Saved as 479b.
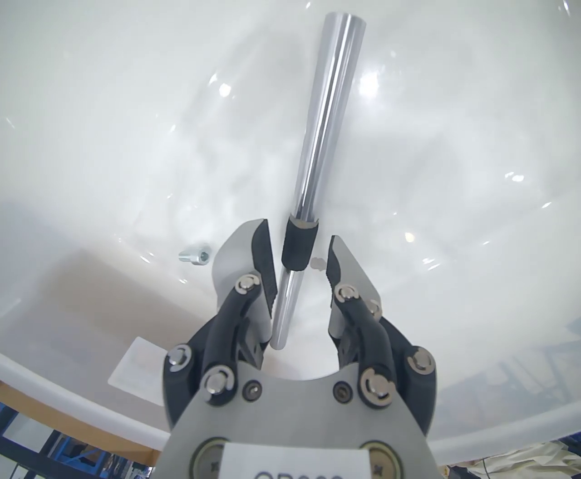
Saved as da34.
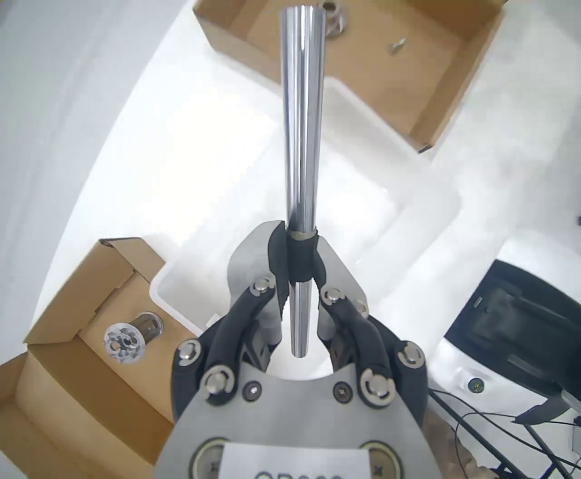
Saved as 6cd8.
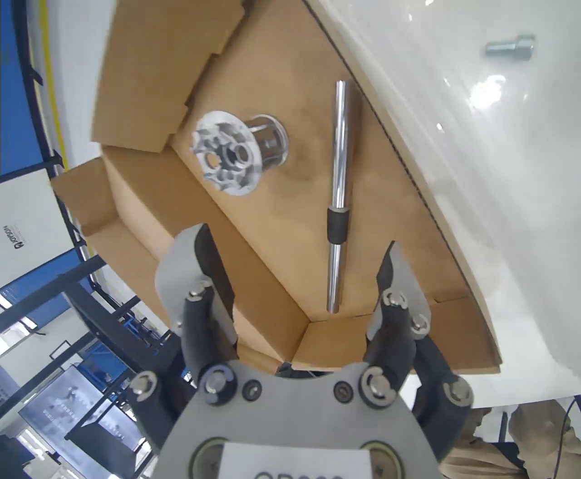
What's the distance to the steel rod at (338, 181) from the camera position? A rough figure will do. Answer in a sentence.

In camera coordinates, the steel rod at (338, 181) has a depth of 16 cm.

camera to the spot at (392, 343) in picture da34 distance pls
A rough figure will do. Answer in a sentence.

The spot at (392, 343) in picture da34 appears at a camera distance of 8 cm.

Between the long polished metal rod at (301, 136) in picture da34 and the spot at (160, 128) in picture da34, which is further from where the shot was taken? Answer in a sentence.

As for the spot at (160, 128) in picture da34 and the long polished metal rod at (301, 136) in picture da34, the farther away is the spot at (160, 128) in picture da34.

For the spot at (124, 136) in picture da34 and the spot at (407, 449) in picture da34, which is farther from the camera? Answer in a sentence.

Between the spot at (407, 449) in picture da34 and the spot at (124, 136) in picture da34, the one that lies farther from the camera is the spot at (124, 136) in picture da34.

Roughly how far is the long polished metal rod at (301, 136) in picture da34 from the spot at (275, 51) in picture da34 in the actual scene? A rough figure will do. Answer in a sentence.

The distance separating the long polished metal rod at (301, 136) in picture da34 and the spot at (275, 51) in picture da34 is roughly 29 cm.

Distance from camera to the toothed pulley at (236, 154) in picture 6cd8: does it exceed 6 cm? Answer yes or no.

Yes.

